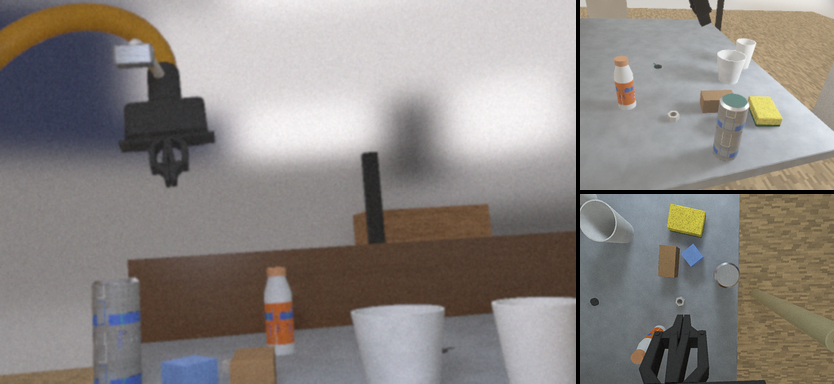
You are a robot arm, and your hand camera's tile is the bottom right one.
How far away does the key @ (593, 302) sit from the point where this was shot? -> Its depth is about 40.8 centimetres.
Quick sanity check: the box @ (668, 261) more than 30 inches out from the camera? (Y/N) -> N
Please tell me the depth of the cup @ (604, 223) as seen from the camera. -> The camera is 34.0 centimetres from the cup @ (604, 223).
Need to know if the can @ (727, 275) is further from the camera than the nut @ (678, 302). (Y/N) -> N
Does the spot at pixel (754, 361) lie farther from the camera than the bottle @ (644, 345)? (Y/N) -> Y
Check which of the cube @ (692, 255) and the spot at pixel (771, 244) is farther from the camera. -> It would be the spot at pixel (771, 244).
